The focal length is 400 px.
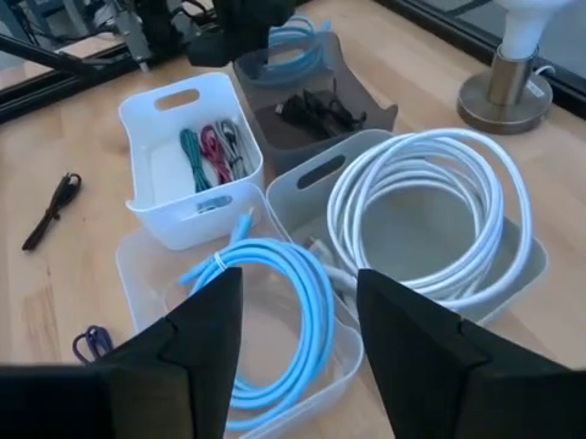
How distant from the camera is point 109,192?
0.490m

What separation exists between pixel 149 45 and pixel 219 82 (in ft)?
0.854

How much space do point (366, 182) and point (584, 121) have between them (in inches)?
11.95

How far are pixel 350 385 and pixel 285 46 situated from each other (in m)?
0.463

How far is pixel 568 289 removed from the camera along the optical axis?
35.6cm

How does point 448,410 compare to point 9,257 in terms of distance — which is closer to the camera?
point 448,410

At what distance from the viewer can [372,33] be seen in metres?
0.643

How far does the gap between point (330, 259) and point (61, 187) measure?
0.353 m

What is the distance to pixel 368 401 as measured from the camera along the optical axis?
1.037 ft

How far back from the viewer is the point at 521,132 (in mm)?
470

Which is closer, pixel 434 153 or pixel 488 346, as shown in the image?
pixel 488 346

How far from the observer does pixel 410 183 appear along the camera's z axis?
0.352m

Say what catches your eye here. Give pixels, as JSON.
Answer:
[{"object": "blue coil", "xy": [303, 34]}]

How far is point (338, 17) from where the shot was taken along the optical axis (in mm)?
687

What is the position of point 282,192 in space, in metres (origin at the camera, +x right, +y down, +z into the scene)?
(-0.010, -0.026, 0.376)

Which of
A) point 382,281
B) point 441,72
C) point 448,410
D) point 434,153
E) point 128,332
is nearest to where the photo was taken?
point 448,410

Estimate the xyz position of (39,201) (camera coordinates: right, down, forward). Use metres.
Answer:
(-0.331, -0.023, 0.495)

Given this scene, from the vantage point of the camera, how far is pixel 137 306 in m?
0.360
